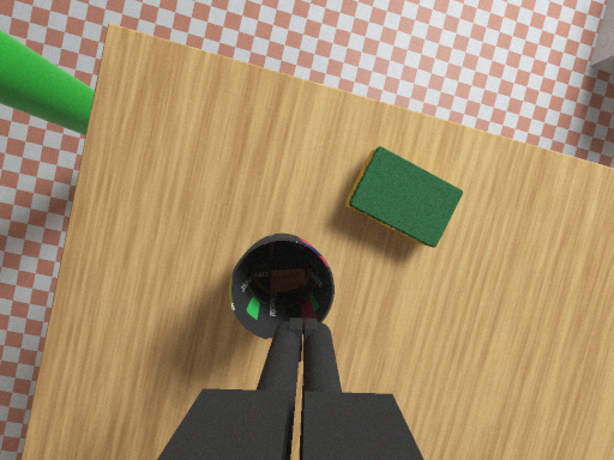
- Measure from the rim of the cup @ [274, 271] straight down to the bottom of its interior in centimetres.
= 9.1
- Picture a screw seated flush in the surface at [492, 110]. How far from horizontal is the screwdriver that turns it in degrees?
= 90
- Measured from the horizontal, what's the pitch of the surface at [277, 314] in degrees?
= 87
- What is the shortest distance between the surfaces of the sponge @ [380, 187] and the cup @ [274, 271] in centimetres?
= 5.1
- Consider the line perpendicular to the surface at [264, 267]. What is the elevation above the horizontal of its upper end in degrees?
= 90
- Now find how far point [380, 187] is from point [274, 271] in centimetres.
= 12.5
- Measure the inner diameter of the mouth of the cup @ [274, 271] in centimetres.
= 6.6
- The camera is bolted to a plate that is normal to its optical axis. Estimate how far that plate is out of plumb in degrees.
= 83
